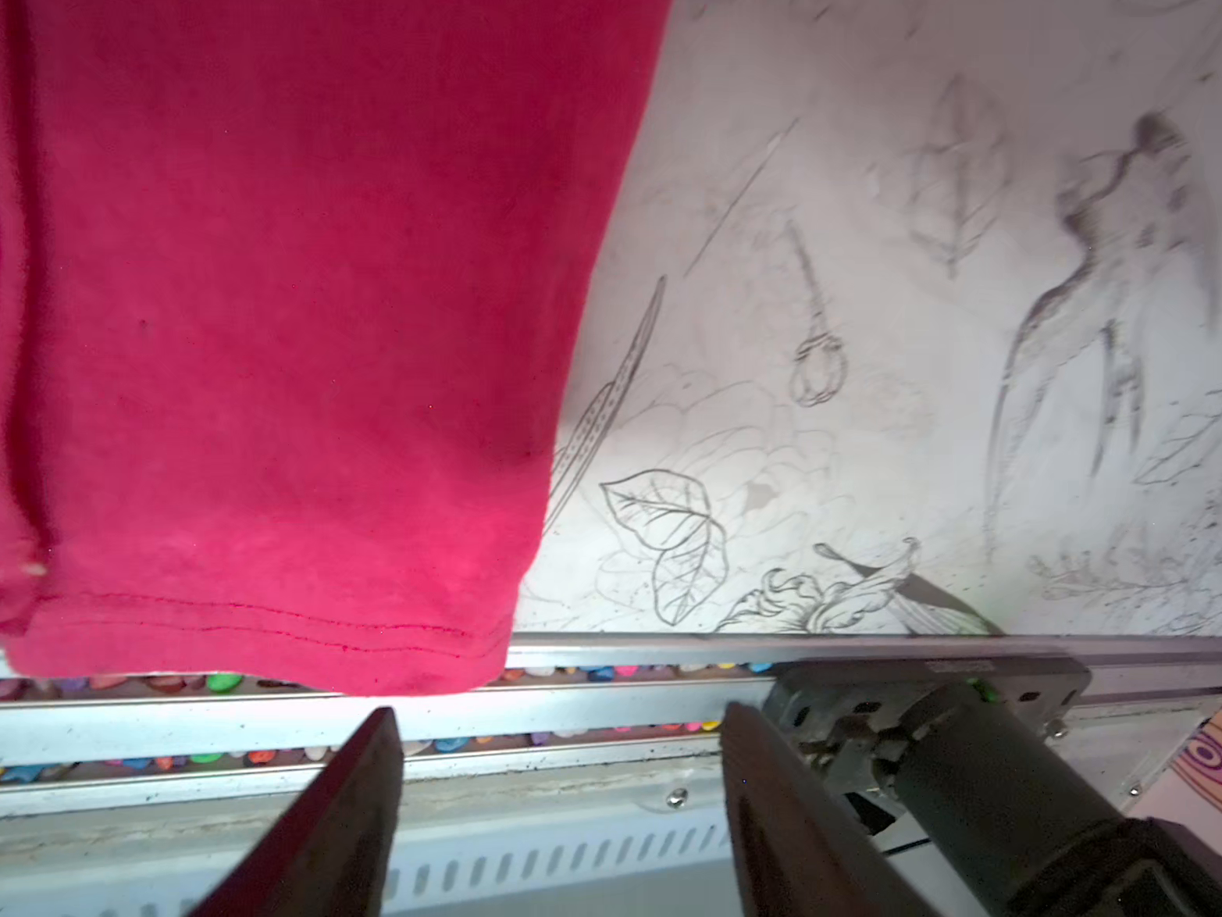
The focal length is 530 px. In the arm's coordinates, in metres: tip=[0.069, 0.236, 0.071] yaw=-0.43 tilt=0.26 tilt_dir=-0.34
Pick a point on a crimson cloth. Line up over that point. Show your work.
Crimson cloth: at (217, 222)
Going straight down, the gripper lands at: (519, 547)
Gap right in the image ≈ -0.056 m
Gap up in the image ≈ 0.078 m
Image right, in the arm's axes = (cos(yaw), sin(yaw)) = (cos(-0.43), sin(-0.43)) = (0.909, -0.417)
Image up, in the arm's axes = (-sin(yaw), cos(yaw)) = (0.417, 0.909)
Move = gap right * image right + gap up * image up = -0.056 * (0.909, -0.417) + 0.078 * (0.417, 0.909) = (-0.018, 0.094) m
New position = tip + move = (0.069, 0.236) + (-0.018, 0.094) = (0.051, 0.330) m
Length of the move = sqrt((-0.018)^2 + 0.094^2) = 0.096 m
Lined up before the move (within 0.02 m)? 0.096 >= 0.02, so no
